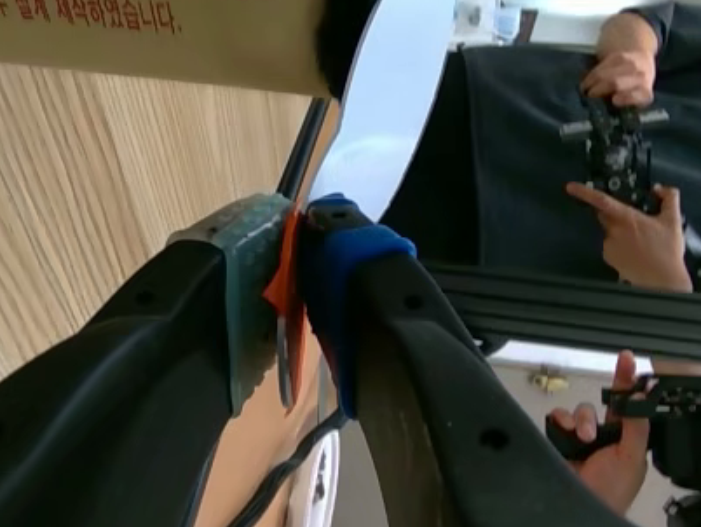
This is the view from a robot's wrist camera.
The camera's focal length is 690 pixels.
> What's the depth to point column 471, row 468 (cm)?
Approximately 6.1 cm.
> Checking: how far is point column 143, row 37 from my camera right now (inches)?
Approximately 5.6 in.
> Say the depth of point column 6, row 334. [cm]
Approximately 20.2 cm.
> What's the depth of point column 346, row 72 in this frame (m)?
Approximately 0.138 m.
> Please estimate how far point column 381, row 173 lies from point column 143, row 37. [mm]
Approximately 62 mm.
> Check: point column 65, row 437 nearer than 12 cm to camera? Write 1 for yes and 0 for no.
1
